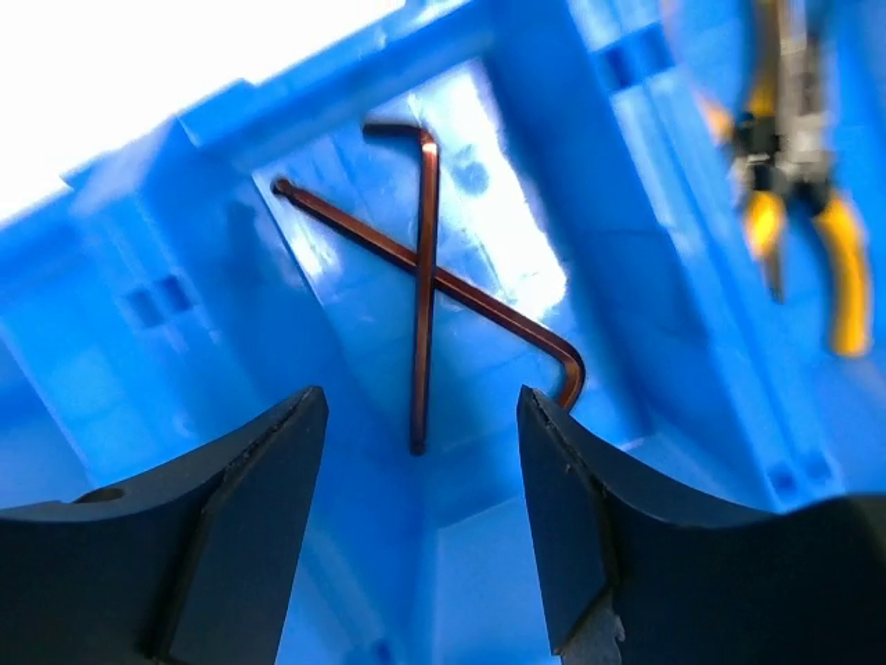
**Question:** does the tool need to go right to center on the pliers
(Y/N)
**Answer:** Y

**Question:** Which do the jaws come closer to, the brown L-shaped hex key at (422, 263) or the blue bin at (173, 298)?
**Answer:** the blue bin

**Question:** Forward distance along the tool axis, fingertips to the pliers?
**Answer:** about 5 inches

